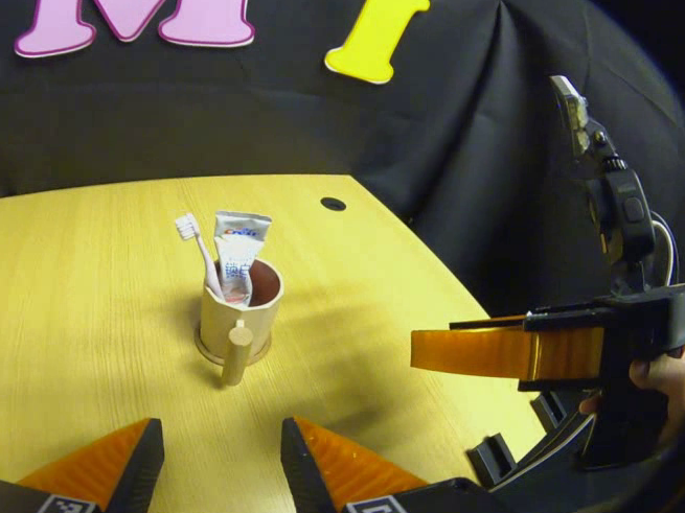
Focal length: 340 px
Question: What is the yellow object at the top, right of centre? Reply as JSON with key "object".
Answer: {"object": "letter cutout"}

Question: Estimate the distance from the camera to point (x=302, y=403). Report lengths in centimetres.
Answer: roughly 31.7 cm

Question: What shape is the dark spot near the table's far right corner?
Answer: Round, like a flat disc

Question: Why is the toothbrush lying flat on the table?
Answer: The toothbrush isn't lying on the table; it's standing in the cup.

